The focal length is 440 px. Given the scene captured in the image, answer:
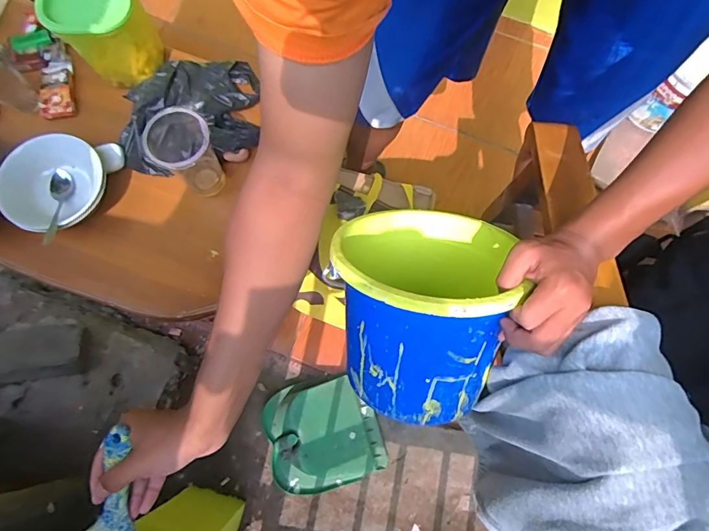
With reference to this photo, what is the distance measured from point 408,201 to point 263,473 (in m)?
0.72

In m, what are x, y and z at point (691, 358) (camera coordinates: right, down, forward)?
(0.424, 0.117, 0.557)

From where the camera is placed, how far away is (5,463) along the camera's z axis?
0.83 m

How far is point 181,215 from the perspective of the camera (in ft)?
2.37

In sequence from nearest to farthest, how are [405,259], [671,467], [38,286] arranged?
1. [671,467]
2. [405,259]
3. [38,286]

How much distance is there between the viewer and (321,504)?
3.286 ft

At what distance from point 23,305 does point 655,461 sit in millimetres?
1264

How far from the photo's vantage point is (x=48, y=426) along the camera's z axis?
908 millimetres

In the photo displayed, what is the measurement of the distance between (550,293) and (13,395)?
3.467 feet

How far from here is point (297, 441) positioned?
0.96 m

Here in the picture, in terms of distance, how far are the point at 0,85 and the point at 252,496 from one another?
3.074 ft

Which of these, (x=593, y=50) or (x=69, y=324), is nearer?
(x=593, y=50)

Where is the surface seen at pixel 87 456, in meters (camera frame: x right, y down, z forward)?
(-0.532, 0.379, 0.879)

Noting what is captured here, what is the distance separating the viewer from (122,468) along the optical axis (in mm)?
439

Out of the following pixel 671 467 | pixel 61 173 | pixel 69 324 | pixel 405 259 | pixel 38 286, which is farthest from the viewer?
pixel 38 286

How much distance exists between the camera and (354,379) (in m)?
0.53

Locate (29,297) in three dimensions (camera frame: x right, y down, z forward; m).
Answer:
(-0.794, 0.078, 1.081)

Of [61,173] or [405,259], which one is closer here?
[405,259]

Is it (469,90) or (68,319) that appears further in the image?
(469,90)

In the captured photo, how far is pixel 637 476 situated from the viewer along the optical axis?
1.165 feet

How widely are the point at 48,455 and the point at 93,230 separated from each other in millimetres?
505

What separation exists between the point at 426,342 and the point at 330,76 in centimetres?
25.7

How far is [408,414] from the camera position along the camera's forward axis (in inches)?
19.51
